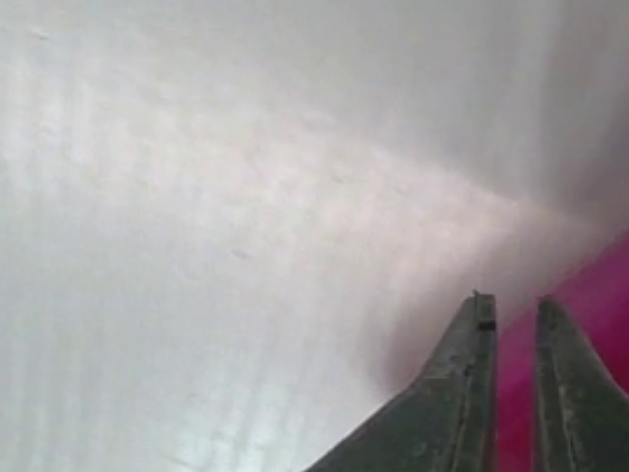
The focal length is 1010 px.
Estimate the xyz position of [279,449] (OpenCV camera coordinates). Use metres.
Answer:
(-0.006, 0.041, 0.201)

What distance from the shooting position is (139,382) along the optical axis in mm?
199

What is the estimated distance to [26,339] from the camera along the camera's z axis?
0.20 m

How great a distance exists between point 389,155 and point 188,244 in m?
0.04

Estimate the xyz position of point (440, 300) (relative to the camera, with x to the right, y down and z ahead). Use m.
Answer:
(0.023, 0.011, 0.177)

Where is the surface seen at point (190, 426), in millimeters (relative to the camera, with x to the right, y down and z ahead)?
(-22, 36, 202)

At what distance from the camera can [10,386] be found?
205 mm

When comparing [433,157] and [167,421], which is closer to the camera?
[433,157]

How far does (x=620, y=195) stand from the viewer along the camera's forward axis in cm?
16.1

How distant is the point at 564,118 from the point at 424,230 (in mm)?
31

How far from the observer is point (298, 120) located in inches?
6.55

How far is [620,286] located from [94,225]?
90 millimetres

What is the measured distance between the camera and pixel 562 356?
11.4cm

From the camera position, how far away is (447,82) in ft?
0.52

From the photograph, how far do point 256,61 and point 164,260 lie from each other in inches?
1.64

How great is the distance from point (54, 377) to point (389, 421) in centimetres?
11.7

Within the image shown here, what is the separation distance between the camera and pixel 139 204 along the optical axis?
0.18 m

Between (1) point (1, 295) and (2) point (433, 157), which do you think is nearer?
(2) point (433, 157)

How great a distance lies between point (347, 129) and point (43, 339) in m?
0.07

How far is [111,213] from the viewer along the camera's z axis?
0.18 meters
